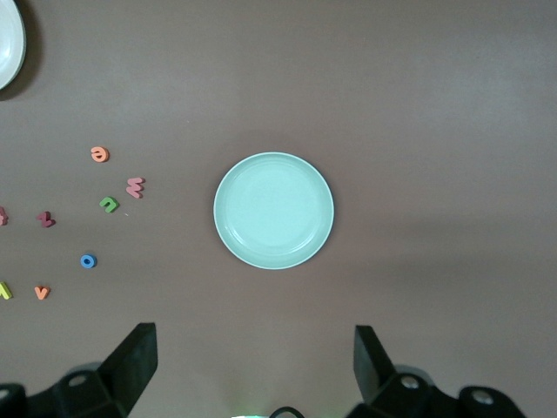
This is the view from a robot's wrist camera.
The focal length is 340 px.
The distance from the fingertips to the round mint-green plate located at (273, 211) is sixteen inches.
